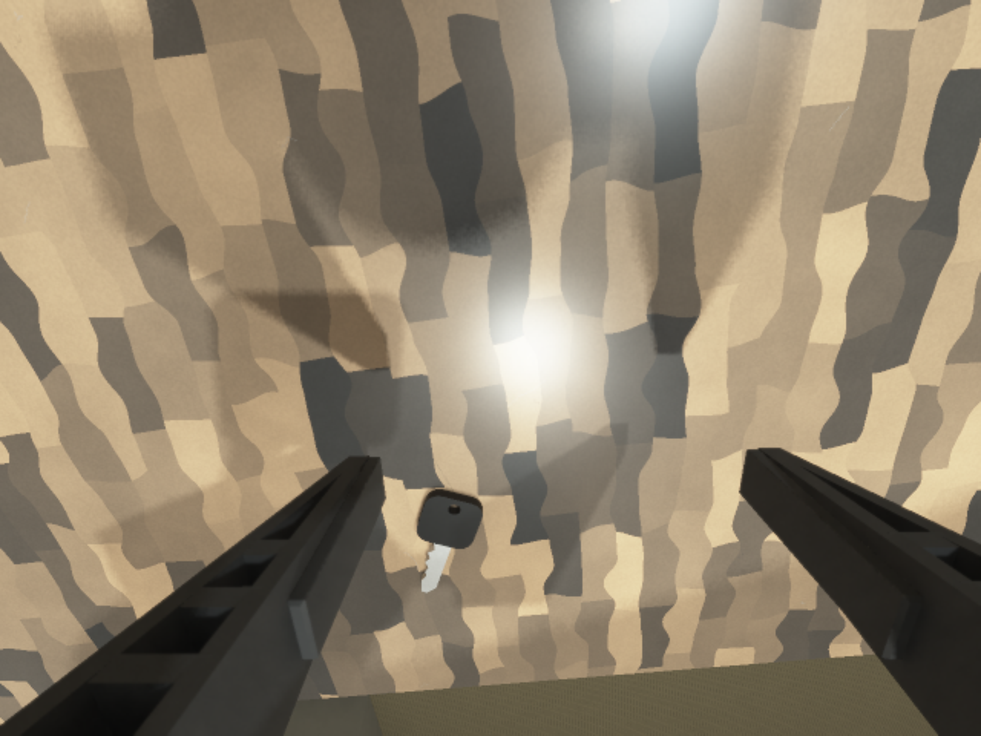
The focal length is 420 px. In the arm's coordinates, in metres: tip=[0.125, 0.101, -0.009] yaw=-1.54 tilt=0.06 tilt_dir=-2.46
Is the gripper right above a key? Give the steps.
Key: at (446, 529)
Where the gripper would land: (537, 390)
Gap right in the image: about -0.029 m
Gap up in the image: about -0.047 m
Image right, in the arm's axes = (cos(yaw), sin(yaw)) = (cos(-1.54), sin(-1.54)) = (0.031, -1.000)
Image up, in the arm's axes = (-sin(yaw), cos(yaw)) = (1.000, 0.031)
Move = gap right * image right + gap up * image up = -0.029 * (0.031, -1.000) + (-0.047) * (1.000, 0.031) = (-0.048, 0.028) m
New position = tip + move = (0.125, 0.101) + (-0.048, 0.028) = (0.077, 0.129) m
Length of the move = sqrt((-0.048)^2 + 0.028^2) = 0.056 m
Lined up (within 0.02 m)? 0.056 >= 0.02, so no
